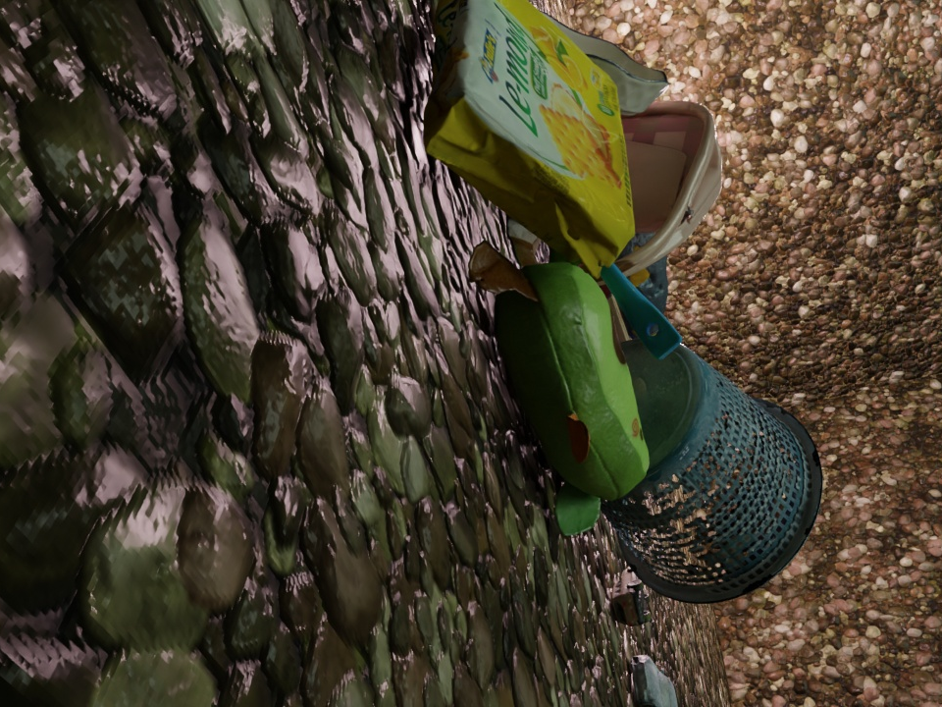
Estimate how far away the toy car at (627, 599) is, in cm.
93.1
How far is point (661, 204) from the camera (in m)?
0.809
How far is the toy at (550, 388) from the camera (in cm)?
66.9
